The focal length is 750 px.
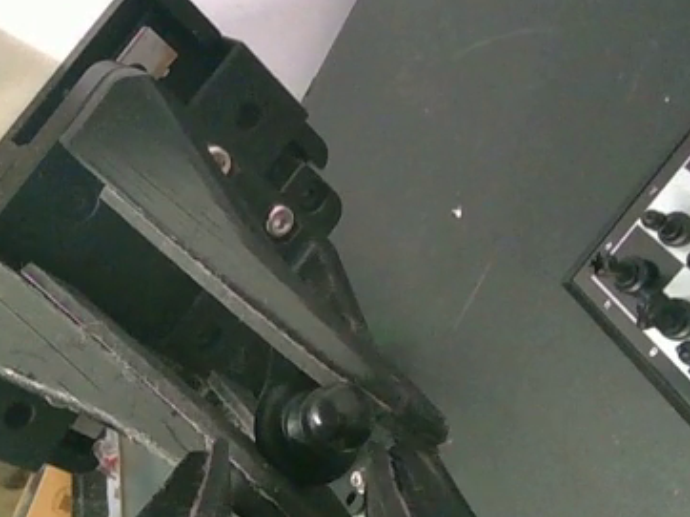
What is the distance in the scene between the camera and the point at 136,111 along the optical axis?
0.413 ft

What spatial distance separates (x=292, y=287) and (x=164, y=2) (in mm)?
69

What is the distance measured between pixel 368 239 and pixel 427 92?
0.112m

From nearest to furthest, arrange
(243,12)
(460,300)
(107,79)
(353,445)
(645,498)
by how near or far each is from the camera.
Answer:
(353,445) → (107,79) → (645,498) → (460,300) → (243,12)

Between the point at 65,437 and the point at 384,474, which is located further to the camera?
the point at 65,437

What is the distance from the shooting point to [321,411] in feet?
0.340

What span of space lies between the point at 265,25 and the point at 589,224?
1.365 feet

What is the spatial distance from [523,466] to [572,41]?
0.235 m

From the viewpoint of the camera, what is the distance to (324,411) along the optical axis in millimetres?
103

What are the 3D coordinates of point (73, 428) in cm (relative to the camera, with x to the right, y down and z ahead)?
(-6.3, 3.9, 16.9)

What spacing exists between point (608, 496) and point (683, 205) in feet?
0.441

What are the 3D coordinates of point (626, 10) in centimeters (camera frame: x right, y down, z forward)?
(14.9, -13.2, 40.4)

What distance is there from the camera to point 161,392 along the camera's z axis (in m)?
0.119

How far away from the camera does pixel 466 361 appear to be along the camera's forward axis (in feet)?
1.445

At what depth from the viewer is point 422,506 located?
0.074 m

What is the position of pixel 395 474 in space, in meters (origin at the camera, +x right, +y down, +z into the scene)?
(0.005, 0.023, 0.081)

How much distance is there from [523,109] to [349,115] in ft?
0.622

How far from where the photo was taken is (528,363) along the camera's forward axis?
0.404 metres

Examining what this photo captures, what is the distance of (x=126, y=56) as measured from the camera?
15.0 centimetres

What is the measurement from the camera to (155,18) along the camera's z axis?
0.152 meters

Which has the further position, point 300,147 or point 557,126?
point 557,126

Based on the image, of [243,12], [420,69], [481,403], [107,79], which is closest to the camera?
[107,79]

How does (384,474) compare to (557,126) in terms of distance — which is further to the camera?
(557,126)
